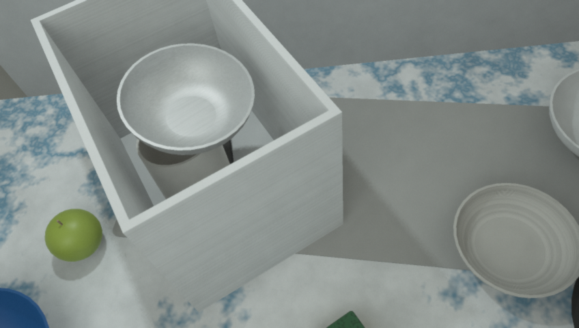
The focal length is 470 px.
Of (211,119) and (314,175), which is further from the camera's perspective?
(211,119)

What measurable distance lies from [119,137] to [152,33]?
6.78 inches

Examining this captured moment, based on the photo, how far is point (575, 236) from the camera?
0.514 meters

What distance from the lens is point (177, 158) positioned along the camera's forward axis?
23.62 inches

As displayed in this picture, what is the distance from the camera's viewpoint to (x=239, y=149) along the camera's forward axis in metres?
0.653

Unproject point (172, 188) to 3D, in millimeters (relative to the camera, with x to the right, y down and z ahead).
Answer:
(-131, 27, 523)

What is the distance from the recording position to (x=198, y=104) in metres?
0.528

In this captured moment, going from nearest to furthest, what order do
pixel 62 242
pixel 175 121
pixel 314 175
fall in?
pixel 314 175, pixel 175 121, pixel 62 242

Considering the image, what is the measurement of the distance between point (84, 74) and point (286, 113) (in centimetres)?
26.2

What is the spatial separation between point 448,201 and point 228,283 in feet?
0.936

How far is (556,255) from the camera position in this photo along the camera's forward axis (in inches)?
20.57

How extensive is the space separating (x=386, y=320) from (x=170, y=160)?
320 mm

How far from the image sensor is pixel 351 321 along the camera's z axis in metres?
0.484

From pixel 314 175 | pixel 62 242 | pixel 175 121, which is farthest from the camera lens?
pixel 62 242

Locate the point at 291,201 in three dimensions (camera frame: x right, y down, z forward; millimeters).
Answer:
(2, 38, 464)

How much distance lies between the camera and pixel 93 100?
1.996 ft

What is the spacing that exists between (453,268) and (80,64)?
0.502m

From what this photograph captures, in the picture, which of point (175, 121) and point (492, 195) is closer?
point (175, 121)

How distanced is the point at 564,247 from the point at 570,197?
7.9 centimetres

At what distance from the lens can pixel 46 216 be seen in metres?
0.632

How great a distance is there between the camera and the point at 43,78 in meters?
1.133

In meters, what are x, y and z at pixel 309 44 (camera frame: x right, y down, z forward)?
(0.046, -0.275, 1.075)
